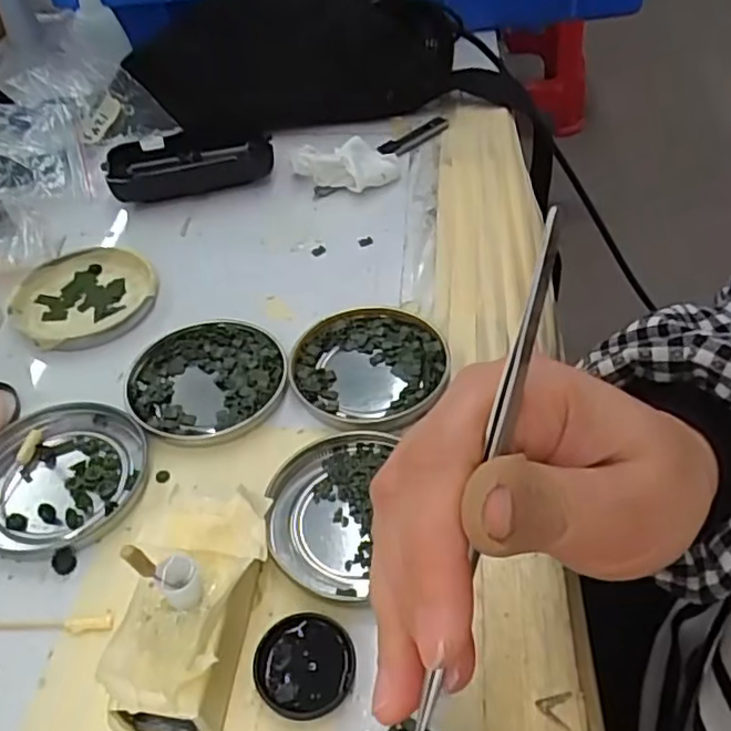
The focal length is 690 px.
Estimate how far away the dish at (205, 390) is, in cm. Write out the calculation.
Endpoints: (126, 382), (287, 382)
Physical size ≈ 8.2 cm
Size in the image = 287 - 126 = 161 px
Depth = focal length · physical size / size in the image = 690 · 8.2 / 161 = 35.1 cm
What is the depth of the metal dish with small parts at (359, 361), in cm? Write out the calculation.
Endpoints: (288, 369), (450, 369)
Physical size ≈ 8.2 cm
Size in the image = 450 - 288 = 162 px
Depth = focal length · physical size / size in the image = 690 · 8.2 / 162 = 34.9 cm
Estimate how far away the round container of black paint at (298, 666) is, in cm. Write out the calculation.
Endpoints: (304, 612), (304, 720)
Physical size ≈ 3.9 cm
Size in the image = 720 - 612 = 108 px
Depth = focal length · physical size / size in the image = 690 · 3.9 / 108 = 24.9 cm
